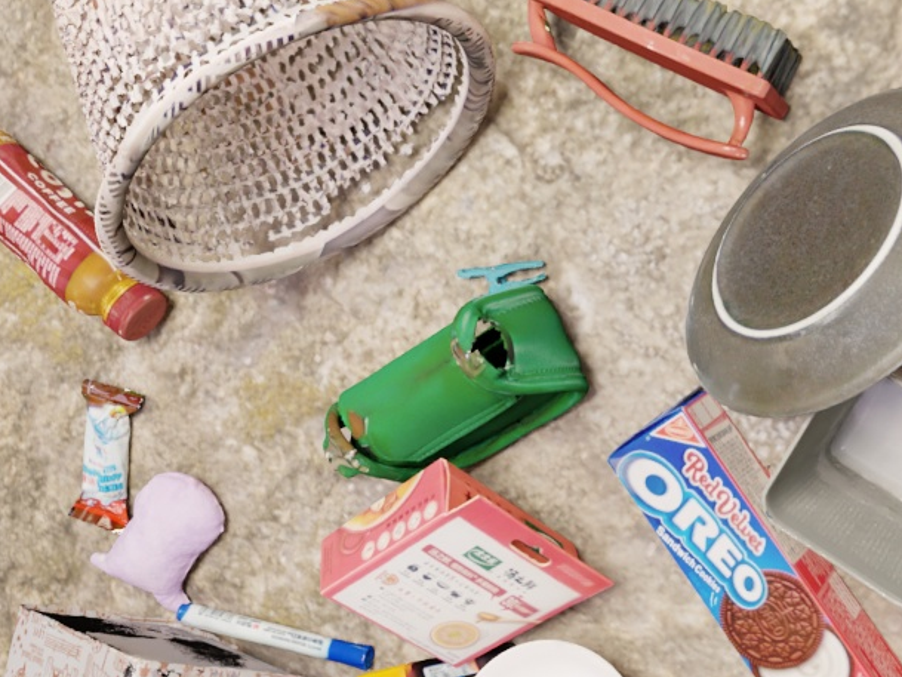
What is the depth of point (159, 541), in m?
0.912
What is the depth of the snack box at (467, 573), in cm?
78.2
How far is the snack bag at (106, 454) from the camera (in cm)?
95.1
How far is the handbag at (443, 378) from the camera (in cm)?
75.4
